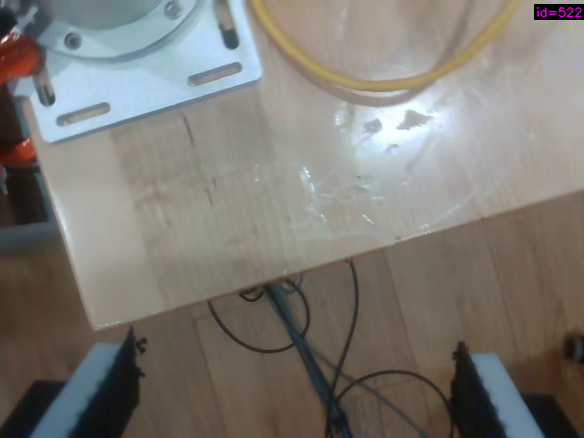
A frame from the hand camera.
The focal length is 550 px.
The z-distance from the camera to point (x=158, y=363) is 1.091 m.
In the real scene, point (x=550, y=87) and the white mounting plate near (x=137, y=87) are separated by 0.231 m, point to point.
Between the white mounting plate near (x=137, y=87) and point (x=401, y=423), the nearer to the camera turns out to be the white mounting plate near (x=137, y=87).
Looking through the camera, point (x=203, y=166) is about 0.312 m away.
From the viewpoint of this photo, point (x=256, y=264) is 0.317 m away.
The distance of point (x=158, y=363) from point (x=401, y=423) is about 0.491 m.
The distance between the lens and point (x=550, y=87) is 0.319 m.
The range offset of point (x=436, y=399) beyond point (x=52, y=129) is 0.799 m.
